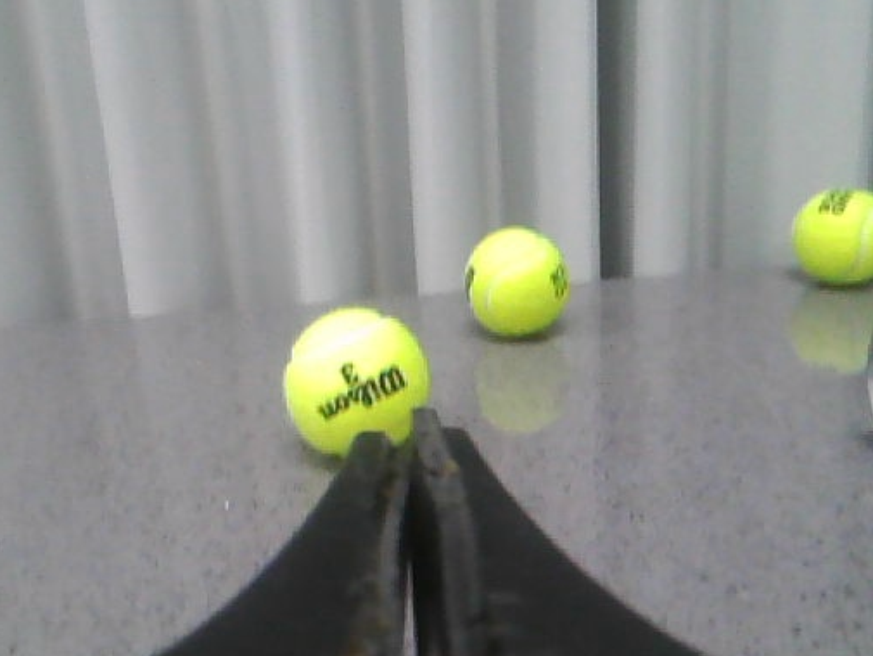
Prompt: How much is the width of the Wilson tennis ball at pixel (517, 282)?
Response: 65 millimeters.

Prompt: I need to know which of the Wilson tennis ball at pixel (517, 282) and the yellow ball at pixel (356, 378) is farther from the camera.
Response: The Wilson tennis ball.

